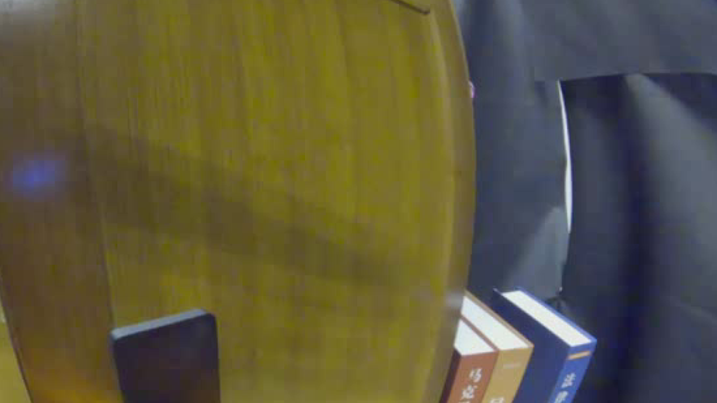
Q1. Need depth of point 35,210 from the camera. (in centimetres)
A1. 10.1 centimetres

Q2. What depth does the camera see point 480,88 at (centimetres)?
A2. 102.5 centimetres

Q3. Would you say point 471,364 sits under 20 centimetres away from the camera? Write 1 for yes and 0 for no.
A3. 0

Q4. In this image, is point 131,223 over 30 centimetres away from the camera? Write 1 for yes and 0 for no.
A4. 0

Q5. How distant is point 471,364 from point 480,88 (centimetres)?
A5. 84.4 centimetres

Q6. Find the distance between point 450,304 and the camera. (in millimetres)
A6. 308 millimetres

